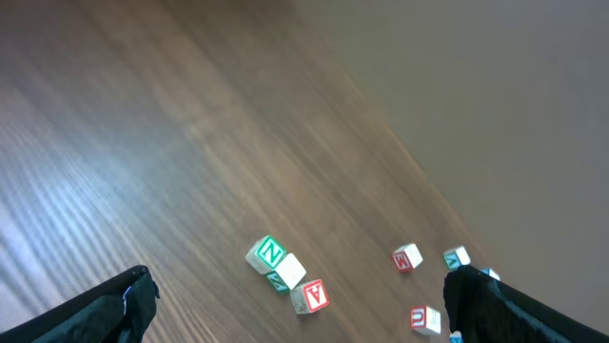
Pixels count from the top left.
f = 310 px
[request] Is it true or false that the green-faced cube at [267, 252] lies on the side of the red-faced cube at [406, 256] opposite the right?
[reply] true
[request] If an outpainting tool extended the scene outward past the green-faced cube at [267, 252], away from the red-faced cube at [406, 256], which border would grow, right or left?
[reply] left
